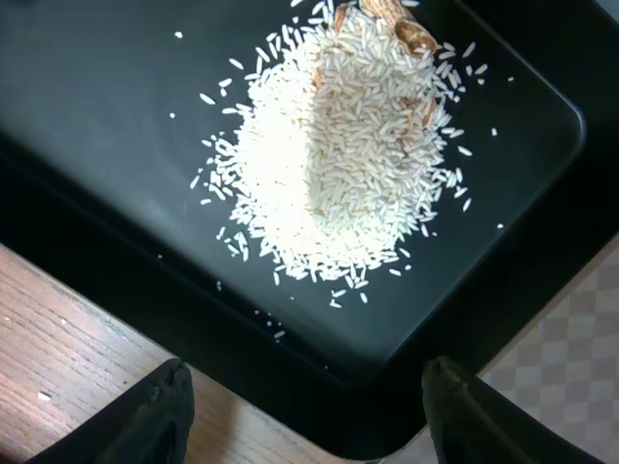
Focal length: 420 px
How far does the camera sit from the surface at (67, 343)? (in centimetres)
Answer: It's about 20.8cm away.
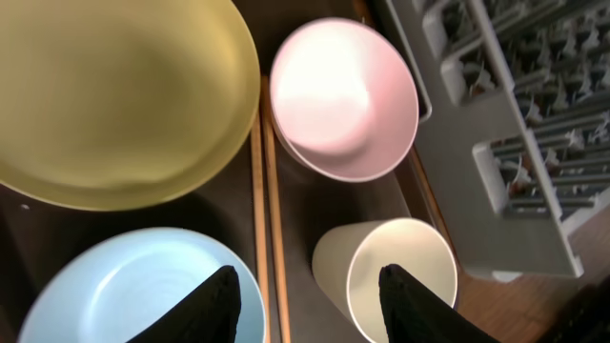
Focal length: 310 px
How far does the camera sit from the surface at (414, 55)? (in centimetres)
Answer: It's about 26.4cm away.
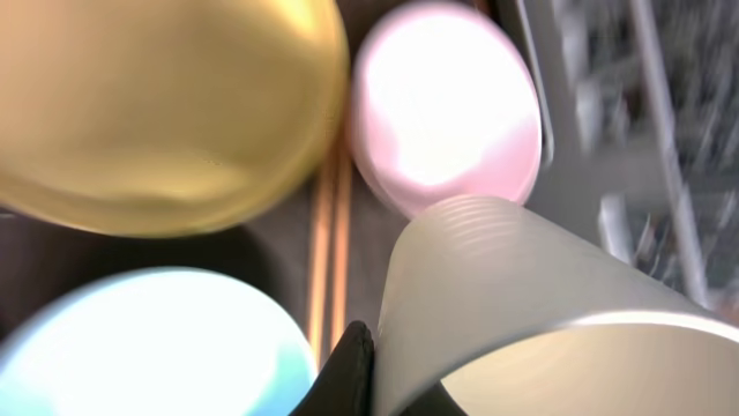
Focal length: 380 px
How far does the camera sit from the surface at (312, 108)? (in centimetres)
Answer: It's about 21.8cm away.
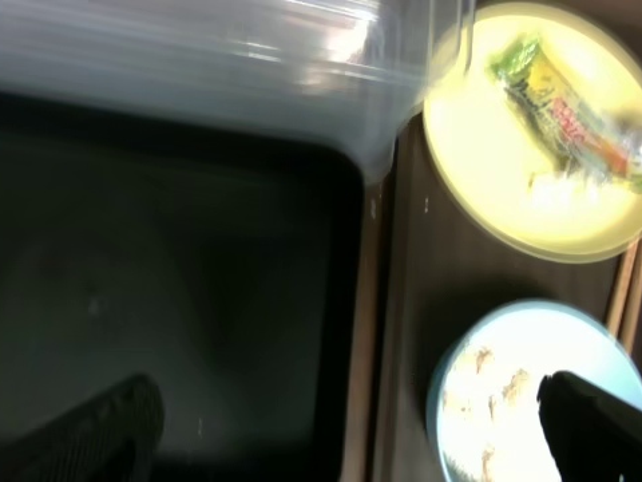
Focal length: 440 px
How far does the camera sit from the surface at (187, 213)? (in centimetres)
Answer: It's about 25.6cm away.
